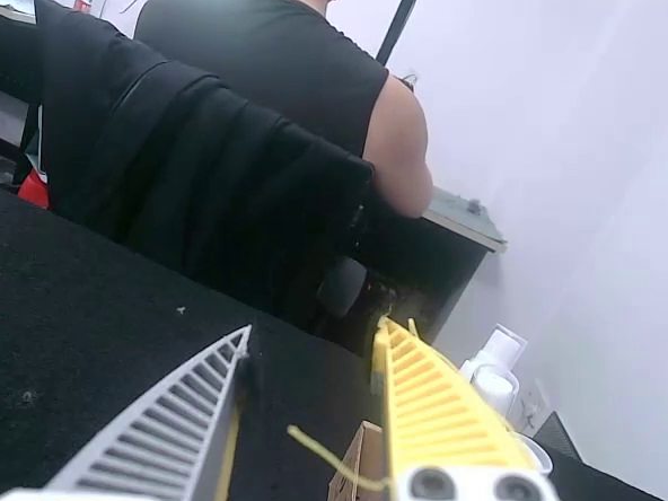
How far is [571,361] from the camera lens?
55.92 inches

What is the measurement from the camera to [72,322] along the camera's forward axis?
1.130 ft

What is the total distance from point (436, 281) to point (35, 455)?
1.523 metres

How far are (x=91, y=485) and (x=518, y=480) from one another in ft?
0.206

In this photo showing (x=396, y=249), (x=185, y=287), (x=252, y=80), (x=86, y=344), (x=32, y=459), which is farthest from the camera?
(x=396, y=249)

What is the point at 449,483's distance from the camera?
0.250 feet

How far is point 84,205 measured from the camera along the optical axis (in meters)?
0.529

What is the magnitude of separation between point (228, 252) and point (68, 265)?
0.176 m

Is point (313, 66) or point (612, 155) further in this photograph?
point (612, 155)

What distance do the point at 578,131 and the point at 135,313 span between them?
62.40 inches

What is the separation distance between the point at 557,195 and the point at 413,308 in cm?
57.4

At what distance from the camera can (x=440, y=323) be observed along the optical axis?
1701 mm

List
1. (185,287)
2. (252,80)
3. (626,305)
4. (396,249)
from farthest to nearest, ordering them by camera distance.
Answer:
(396,249), (626,305), (252,80), (185,287)

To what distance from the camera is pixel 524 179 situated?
1.691 meters

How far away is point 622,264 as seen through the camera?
1385 mm

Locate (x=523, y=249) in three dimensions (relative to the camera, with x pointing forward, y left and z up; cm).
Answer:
(169.2, -60.9, 0.2)

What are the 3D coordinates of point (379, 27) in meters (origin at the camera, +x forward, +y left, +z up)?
(1.743, -0.154, 0.754)

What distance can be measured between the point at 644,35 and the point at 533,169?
0.481 m

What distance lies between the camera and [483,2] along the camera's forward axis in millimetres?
1643

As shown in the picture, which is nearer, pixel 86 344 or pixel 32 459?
pixel 32 459

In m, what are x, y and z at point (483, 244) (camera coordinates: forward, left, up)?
(1.535, -0.439, 0.018)

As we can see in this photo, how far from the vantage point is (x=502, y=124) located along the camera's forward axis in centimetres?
170.1
